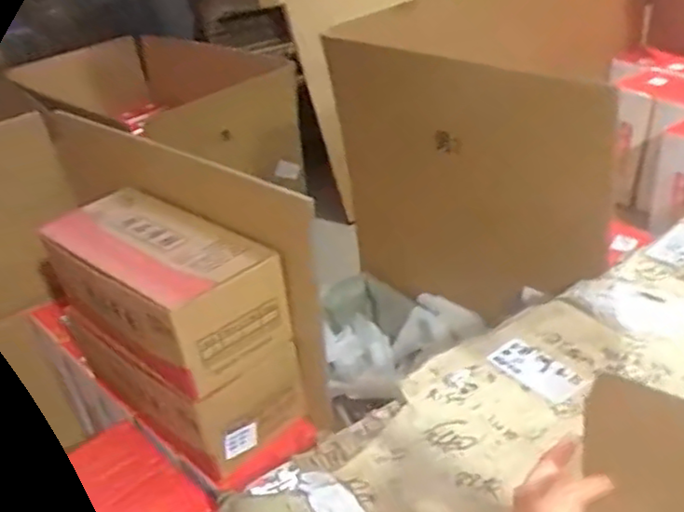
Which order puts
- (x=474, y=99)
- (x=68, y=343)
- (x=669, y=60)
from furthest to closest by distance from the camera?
(x=669, y=60) → (x=474, y=99) → (x=68, y=343)

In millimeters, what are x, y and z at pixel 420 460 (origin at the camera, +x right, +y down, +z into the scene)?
(76, 198, 653)

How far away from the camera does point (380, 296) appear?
4.323 ft

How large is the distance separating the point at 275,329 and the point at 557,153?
2.470 ft

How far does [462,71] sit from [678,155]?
2.093ft

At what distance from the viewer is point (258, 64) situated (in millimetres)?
2759

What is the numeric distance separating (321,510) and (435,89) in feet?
2.442

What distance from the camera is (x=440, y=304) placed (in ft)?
4.057

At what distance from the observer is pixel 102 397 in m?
1.073

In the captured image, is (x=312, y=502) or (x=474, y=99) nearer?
(x=312, y=502)

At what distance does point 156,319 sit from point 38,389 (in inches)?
22.08

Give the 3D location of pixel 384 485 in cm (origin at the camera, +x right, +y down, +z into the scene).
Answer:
(4.0, 21.5, 63.2)

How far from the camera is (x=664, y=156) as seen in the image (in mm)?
1479

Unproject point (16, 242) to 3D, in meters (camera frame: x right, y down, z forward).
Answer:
(-0.494, -0.021, 1.024)

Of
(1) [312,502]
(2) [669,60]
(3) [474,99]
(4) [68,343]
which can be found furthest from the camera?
(2) [669,60]

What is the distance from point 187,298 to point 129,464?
0.256 metres

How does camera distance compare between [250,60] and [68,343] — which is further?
[250,60]

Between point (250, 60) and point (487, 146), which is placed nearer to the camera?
point (487, 146)

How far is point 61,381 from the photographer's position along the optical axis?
1074 millimetres

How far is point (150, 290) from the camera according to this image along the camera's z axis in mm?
643

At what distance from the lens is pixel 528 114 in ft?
3.868

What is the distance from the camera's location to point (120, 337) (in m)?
0.753

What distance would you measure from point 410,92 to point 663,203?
0.723 m
